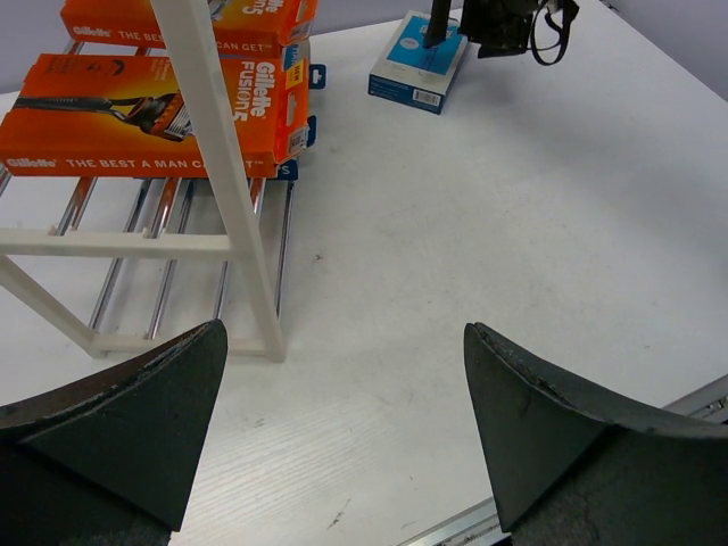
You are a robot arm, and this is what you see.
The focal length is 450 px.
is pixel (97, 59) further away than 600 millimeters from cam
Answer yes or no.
No.

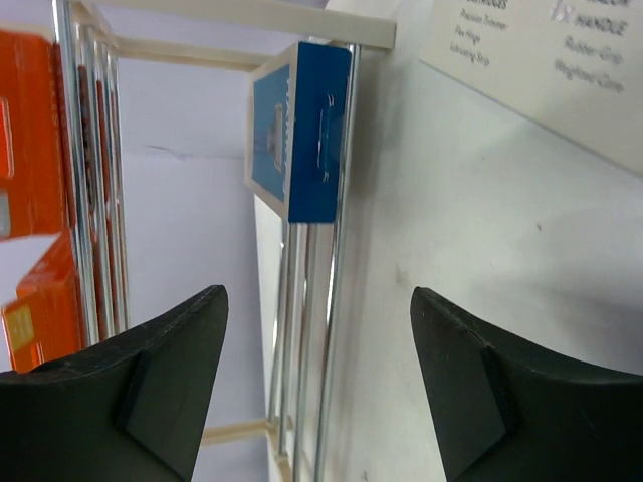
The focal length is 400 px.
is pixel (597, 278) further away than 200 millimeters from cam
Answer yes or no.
No.

